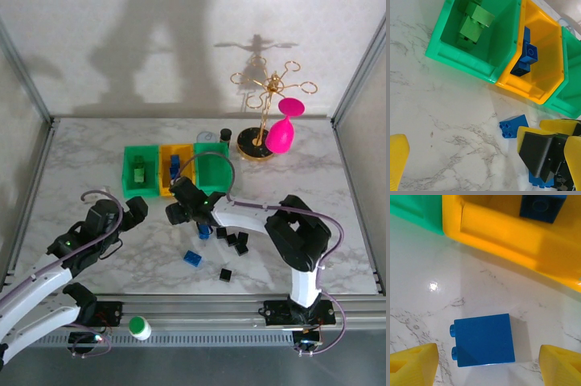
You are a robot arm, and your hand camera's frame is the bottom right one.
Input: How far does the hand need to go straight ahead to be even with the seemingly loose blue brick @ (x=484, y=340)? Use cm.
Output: 1.1 cm
